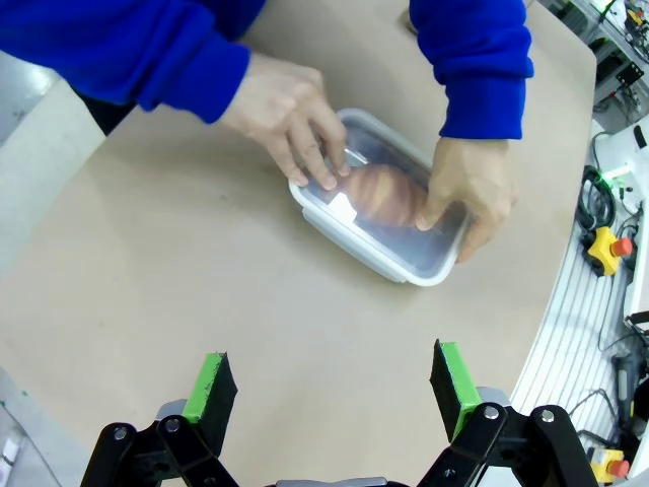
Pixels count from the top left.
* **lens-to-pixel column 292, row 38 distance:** 0.464 meters
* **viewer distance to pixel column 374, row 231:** 0.369 meters
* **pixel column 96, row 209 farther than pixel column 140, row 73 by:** 0.112 meters
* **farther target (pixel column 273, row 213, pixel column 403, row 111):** pixel column 403, row 111
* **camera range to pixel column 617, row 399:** 0.596 meters
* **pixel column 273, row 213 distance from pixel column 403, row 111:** 0.231 meters
